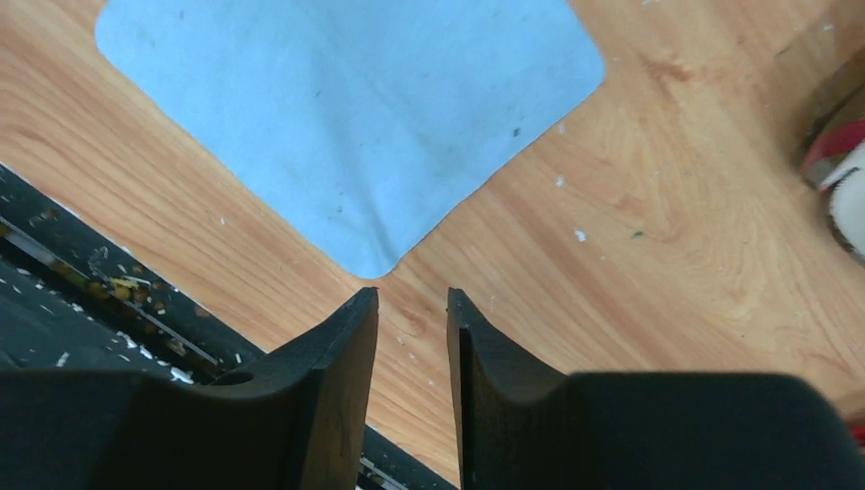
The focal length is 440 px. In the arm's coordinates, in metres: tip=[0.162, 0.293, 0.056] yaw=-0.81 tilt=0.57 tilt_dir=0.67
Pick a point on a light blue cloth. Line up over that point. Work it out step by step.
Light blue cloth: pixel (347, 102)
Spot straight below the gripper: (409, 259)
Error right in the picture ≈ -0.023 m
Error up in the picture ≈ 0.065 m
Picture right, in the arm's axes = (cos(yaw), sin(yaw)) = (cos(-0.81), sin(-0.81)) = (0.689, -0.724)
Picture up, in the arm's axes = (-sin(yaw), cos(yaw)) = (0.724, 0.689)
Move = error right × picture right + error up × picture up = -0.023 × (0.689, -0.724) + 0.065 × (0.724, 0.689) = (0.031, 0.061) m
Goal = tip + move = (0.162, 0.293) + (0.031, 0.061) = (0.193, 0.354) m
Distance to move = √(0.031² + 0.061²) = 0.068 m
Already lined up (within 0.02 m)? 0.068 ≥ 0.02, so no
